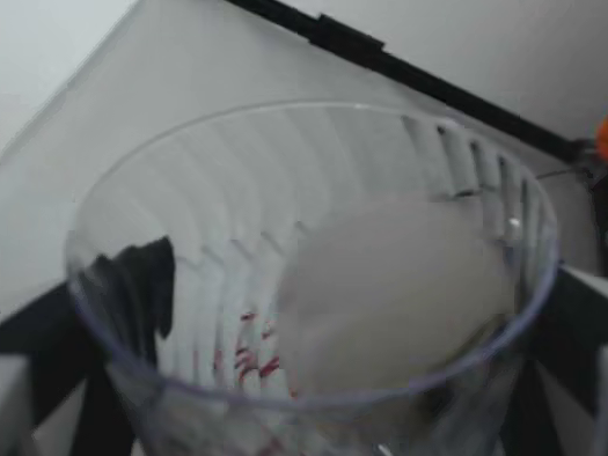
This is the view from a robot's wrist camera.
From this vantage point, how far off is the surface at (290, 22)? 821 millimetres from the camera.
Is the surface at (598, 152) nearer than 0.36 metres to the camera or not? no
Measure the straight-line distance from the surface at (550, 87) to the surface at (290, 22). My estimate is 322 millimetres.
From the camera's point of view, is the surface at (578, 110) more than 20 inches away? yes
